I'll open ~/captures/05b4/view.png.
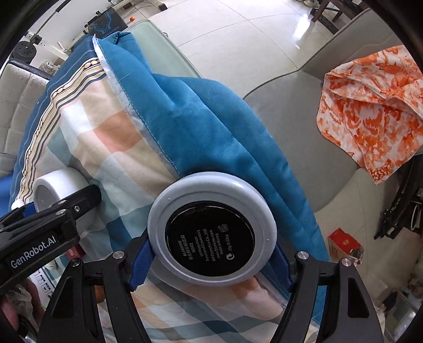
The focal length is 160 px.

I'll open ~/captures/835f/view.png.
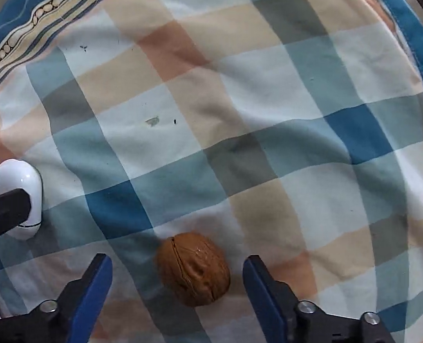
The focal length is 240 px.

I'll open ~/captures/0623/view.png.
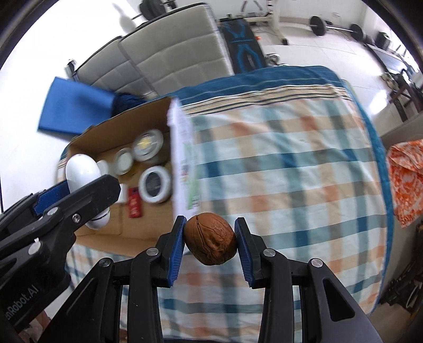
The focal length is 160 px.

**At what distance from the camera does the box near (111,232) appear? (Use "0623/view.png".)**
Approximately 35.0 cm.

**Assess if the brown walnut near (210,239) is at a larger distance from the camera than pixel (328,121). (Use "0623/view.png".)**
No.

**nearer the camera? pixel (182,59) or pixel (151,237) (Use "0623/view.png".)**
Pixel (151,237).

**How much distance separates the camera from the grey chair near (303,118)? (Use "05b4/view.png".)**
Approximately 37.6 cm.

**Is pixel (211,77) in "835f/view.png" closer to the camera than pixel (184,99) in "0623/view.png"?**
Yes.

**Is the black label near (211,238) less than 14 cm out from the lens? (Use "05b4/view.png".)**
Yes.

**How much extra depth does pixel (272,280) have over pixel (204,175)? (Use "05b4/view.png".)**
Approximately 2.7 cm.

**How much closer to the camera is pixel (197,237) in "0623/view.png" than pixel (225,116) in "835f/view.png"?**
2.0 cm.

